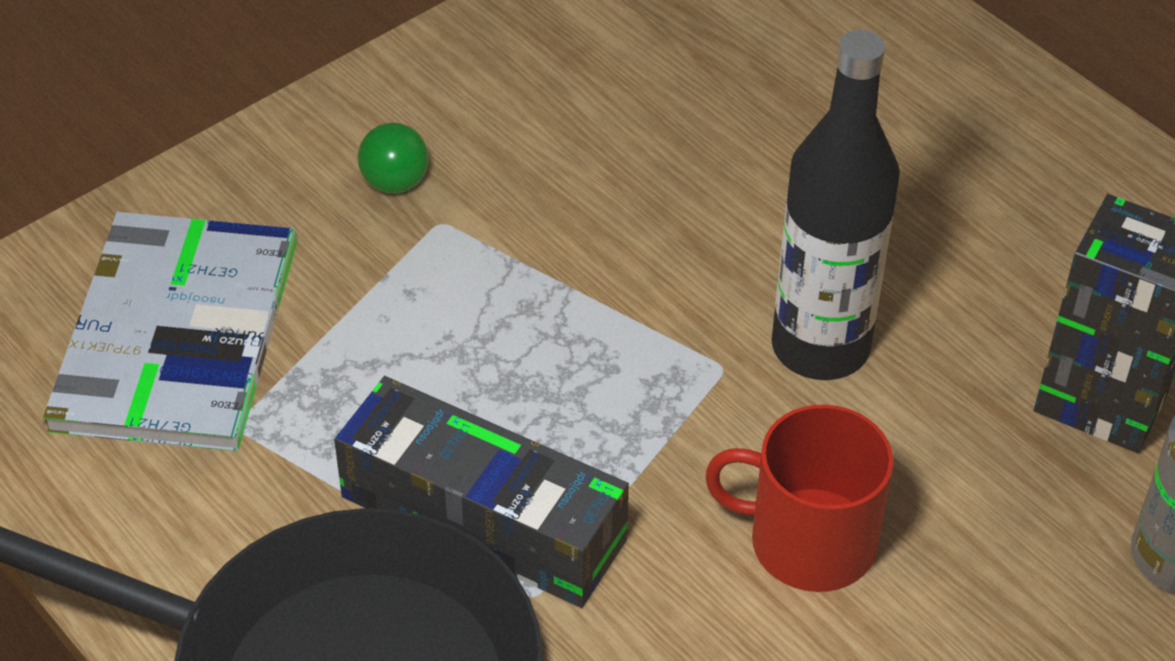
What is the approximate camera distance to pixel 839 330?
159.3 cm

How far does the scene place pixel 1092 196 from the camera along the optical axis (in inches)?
69.44

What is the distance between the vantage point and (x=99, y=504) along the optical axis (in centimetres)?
155.5

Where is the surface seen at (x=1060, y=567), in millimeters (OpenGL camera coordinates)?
(331, -166, -1527)

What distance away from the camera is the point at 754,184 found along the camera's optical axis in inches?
69.68

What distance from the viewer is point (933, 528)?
5.077 ft

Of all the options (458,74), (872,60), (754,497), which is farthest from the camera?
(458,74)

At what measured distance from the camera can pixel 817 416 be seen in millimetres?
1500

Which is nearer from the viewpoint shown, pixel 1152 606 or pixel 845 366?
pixel 1152 606

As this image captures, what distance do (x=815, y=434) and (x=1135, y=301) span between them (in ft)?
0.774

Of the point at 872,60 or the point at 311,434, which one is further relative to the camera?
the point at 311,434

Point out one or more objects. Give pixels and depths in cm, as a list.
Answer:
- box (485, 487): 148.1 cm
- bottle (837, 225): 150.9 cm

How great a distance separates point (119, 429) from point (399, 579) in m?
0.246

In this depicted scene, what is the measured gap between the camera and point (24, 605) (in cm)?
233.1

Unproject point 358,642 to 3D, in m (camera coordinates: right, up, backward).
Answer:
(-0.155, -0.212, -1.477)

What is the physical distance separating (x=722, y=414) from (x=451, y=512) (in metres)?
0.233

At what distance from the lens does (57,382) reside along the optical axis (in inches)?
63.23

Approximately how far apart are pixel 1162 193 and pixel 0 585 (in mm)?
1301
